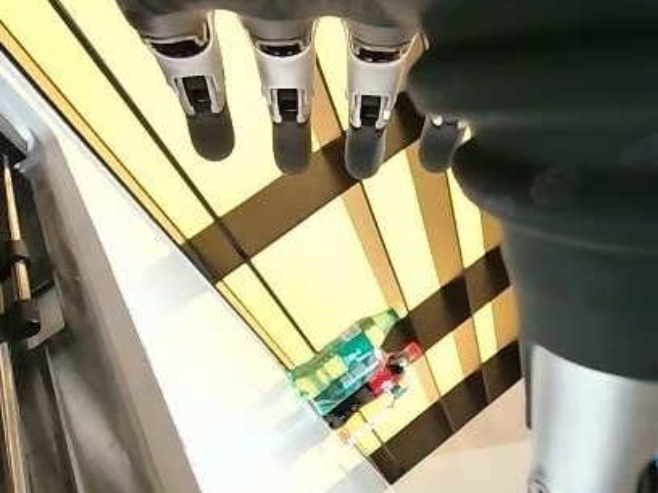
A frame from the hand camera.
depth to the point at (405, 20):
0.071 metres
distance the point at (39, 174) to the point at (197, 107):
0.362 metres
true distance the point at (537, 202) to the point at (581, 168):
0.007 metres
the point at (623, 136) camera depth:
0.062 metres
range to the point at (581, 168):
0.067 metres
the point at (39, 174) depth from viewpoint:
0.445 metres
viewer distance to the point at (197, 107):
0.154 metres
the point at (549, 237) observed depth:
0.074 metres
